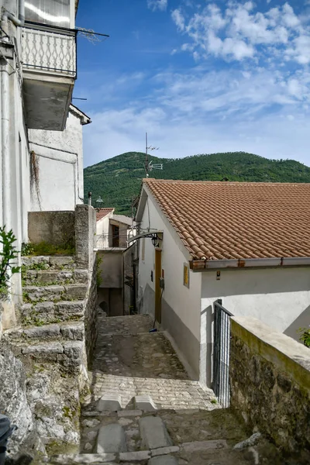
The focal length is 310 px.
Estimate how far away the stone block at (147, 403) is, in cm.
433.6
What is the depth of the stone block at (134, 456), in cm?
274.8
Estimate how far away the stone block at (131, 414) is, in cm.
392.4
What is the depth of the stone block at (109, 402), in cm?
419.1
